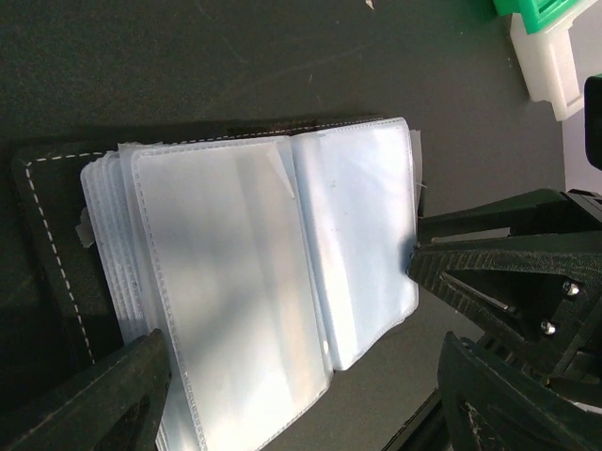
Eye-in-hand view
Query: Report the depth difference of the point at column 504, row 105 with respect to the point at column 87, row 42. Roughly is fine. Spell it out.
Result: two hundred forty-four millimetres
Query: Report the depth difference of the point at column 202, row 273 with respect to the point at column 562, row 409. Roughly is fine. Spell it out.
Result: forty-three millimetres
Query: Report the depth difference of the point at column 569, row 186 with respect to the point at column 301, row 404. Roughly is fine. Spell it out.
Result: four hundred sixty-four millimetres
